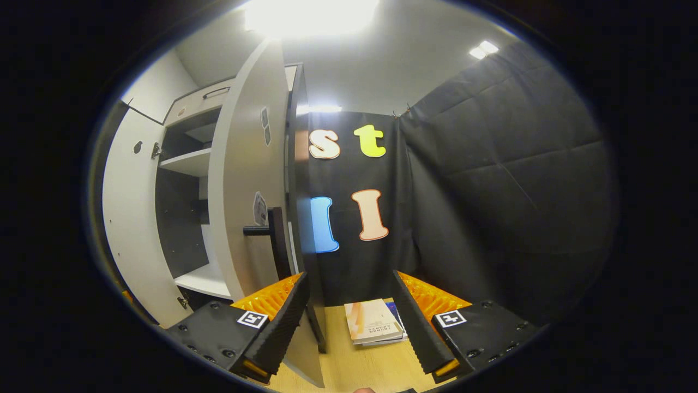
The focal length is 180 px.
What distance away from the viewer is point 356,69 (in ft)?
3.237

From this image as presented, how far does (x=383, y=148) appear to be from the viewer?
1.088 metres

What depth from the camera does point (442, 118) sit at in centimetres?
74.2

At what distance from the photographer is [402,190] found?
1.051 meters

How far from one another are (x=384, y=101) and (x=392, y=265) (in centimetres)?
132.9

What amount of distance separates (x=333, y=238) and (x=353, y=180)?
381 mm

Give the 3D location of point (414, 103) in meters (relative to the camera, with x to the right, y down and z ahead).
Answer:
(0.484, -0.809, 1.036)

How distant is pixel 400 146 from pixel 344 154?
398 millimetres

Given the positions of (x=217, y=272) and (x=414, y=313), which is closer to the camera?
(x=414, y=313)

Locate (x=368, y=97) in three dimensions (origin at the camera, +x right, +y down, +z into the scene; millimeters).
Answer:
(147, -891, 1114)

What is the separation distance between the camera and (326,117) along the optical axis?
1.038 m

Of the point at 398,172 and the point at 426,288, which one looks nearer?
the point at 426,288

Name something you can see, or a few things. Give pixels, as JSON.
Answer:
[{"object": "tabletop", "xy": [355, 365]}]

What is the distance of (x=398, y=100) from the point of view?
109.7cm

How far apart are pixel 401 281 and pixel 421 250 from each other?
0.921m

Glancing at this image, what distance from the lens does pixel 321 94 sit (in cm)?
105.0

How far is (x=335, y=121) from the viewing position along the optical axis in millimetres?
1044
